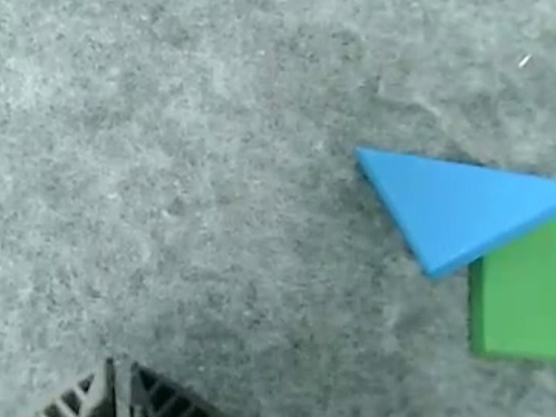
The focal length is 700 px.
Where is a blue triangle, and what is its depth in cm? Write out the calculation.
Location: (465, 207)
Edges: (461, 266), (477, 165)
Span in the image = √((477 − 461)² + (266 − 165)²) = 102 px
Actual span ≈ 2.0 cm
Distance from the camera = focal length × actual span ÷ span in the image = 700 × 2.0 ÷ 102 = 13.7 cm
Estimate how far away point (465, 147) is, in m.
0.153
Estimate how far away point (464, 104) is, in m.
0.155
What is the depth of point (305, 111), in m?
0.154
